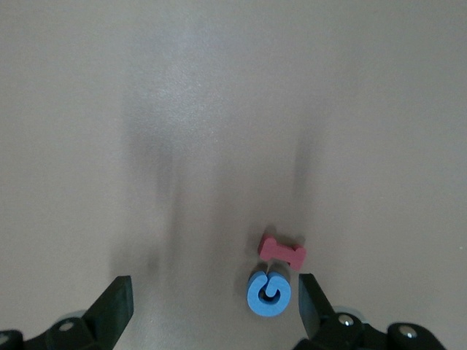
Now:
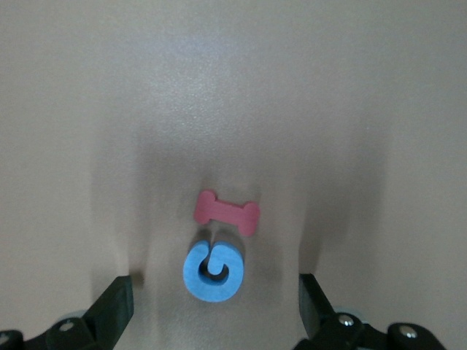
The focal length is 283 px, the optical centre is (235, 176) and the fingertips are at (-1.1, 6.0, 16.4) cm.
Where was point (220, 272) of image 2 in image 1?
[274, 295]
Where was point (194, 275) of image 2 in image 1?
[255, 297]
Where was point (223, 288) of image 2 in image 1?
[275, 306]
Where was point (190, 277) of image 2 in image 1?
[252, 298]
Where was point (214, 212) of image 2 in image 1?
[275, 253]
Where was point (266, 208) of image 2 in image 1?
[312, 252]
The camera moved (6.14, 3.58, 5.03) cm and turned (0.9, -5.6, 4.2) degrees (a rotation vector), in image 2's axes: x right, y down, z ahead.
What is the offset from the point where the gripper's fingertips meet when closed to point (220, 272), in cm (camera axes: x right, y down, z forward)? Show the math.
In image 1: (274, 295)
Lens distortion: small
Corrected for the turn = (274, 295) rotated by (-0.9, 5.6, -4.2) degrees = (312, 298)
Shift in x = 312 − 220 = 92 px
Pixels from centre = 312 − 235 = 77 px
Depth = (focal length × move right − pixels from centre × move ahead) / shift = (283 × 6.14 − 77 × 5.03) / 92 = (1737.62 − 387.31) / 92 = 1350.31 / 92 = 14.7 cm
Right of the camera = (x − centre x) × depth / focal length = (220 − 235) × 14.7 / 283 = -0.8 cm
Down from the camera = (y − centre y) × depth / focal length = (272 − 176) × 14.7 / 283 = 5.0 cm
Offset = (right, down, depth) − fingertips = (-0.8, 5.0, 14.7) − (-1.1, 6.0, 16.4) = (0.3, -1.0, -1.7) cm
Is that point where the fingertips would close? maybe
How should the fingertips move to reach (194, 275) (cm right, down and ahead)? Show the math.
In image 1: (255, 297)
Lens distortion: small
Corrected for the turn = (255, 297) rotated by (-0.9, 5.6, -4.2) degrees = (293, 301)
Shift in x = 293 − 194 = 99 px
Pixels from centre = 293 − 235 = 58 px
Depth = (focal length × move right − pixels from centre × move ahead) / shift = (283 × 6.14 − 58 × 5.03) / 99 = (1737.62 − 291.74) / 99 = 1445.88 / 99 = 14.6 cm
Right of the camera = (x − centre x) × depth / focal length = (194 − 235) × 14.6 / 283 = -2.1 cm
Down from the camera = (y − centre y) × depth / focal length = (275 − 176) × 14.6 / 283 = 5.1 cm
Offset = (right, down, depth) − fingertips = (-2.1, 5.1, 14.6) − (-1.1, 6.0, 16.4) = (-1.0, -0.9, -1.8) cm
Is that point where the fingertips would close? maybe
